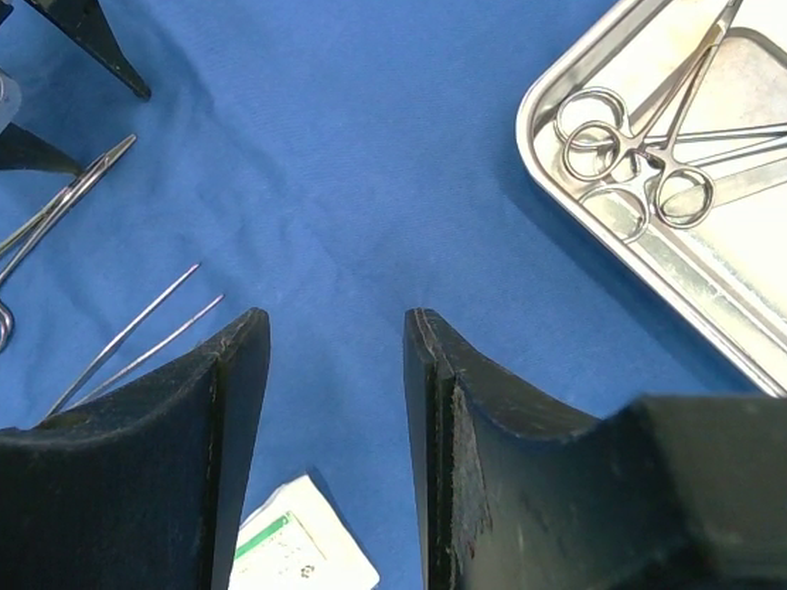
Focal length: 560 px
Operator: What is the projected distance from the fingertips to the tray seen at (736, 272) along the approach direction (meters)? Number only.
Robot: 0.058
Operator: What's the along-axis gap between the gripper tips and the blue cloth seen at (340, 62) (meters)? Number only.
Robot: 0.164
Operator: Tell me whether the tray is left or right of the end effector.
Robot: right
Operator: Does the hand's line of travel pass the blue cloth at a distance of 0.05 m or less?
Robot: yes
